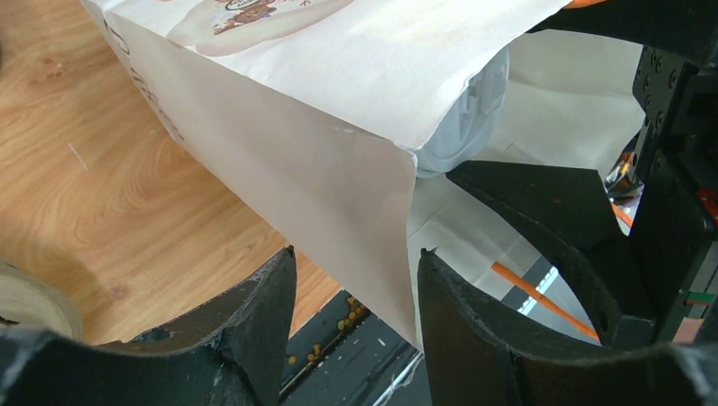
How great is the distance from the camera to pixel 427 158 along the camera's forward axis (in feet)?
0.66

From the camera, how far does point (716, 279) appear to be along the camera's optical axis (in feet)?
0.39

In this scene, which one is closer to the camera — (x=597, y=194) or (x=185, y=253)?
(x=597, y=194)

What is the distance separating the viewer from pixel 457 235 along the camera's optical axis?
212mm

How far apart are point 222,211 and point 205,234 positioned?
0.02 m

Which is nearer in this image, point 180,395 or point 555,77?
point 180,395

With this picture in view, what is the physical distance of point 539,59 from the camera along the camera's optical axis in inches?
9.16

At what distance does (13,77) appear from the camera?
0.947 ft

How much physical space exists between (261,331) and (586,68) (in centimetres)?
22.0

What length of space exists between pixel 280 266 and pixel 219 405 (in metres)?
0.06

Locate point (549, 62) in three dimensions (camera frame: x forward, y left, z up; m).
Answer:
(0.231, -0.108, 0.080)

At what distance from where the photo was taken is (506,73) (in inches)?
8.66

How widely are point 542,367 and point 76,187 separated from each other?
337 mm

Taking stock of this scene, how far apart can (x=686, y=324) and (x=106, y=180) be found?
1.137 feet

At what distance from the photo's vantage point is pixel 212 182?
332 millimetres

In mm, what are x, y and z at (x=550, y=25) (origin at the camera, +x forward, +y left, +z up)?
(145, -68, 63)

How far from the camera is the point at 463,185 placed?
8.39 inches

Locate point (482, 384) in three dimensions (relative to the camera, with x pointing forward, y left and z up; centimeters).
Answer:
(7.1, -2.2, -3.2)

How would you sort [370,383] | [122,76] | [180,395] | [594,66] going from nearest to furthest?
1. [180,395]
2. [594,66]
3. [122,76]
4. [370,383]

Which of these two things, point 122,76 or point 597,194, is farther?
point 122,76

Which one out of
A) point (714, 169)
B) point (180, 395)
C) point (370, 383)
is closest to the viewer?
point (180, 395)

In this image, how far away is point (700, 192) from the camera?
0.12 m

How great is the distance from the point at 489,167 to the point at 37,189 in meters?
0.30
